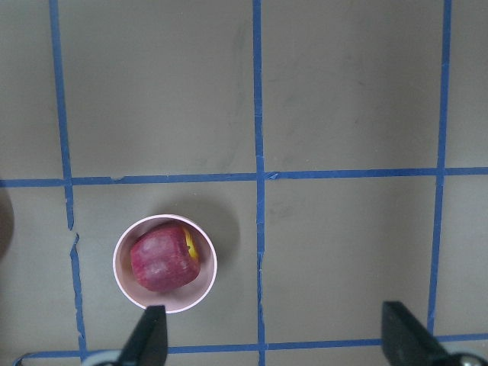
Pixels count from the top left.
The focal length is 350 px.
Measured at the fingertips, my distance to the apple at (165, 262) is 26.0 cm.
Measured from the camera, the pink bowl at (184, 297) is 43.3 cm away.
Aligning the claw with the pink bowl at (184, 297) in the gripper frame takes 8.9 cm to the left and 10.9 cm down.
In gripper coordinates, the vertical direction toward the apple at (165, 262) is down.
